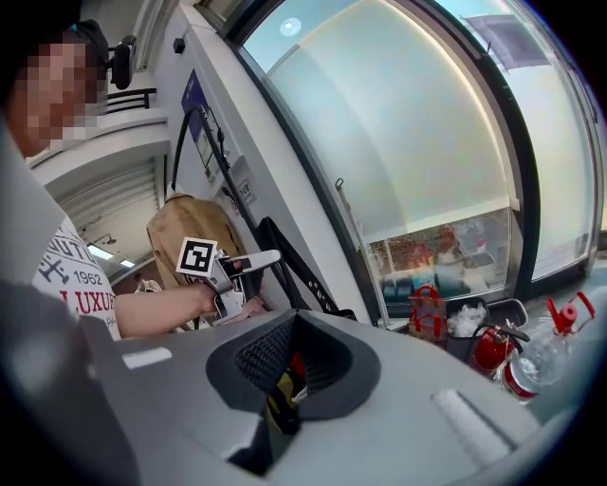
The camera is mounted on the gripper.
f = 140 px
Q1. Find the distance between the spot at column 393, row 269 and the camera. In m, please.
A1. 0.982 m

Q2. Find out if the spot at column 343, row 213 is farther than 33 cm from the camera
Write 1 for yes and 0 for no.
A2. 1

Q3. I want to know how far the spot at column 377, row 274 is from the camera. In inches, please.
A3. 42.1 in

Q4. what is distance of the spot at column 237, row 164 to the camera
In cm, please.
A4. 59.3 cm

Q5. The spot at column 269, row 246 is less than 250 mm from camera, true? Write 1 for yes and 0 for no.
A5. 0

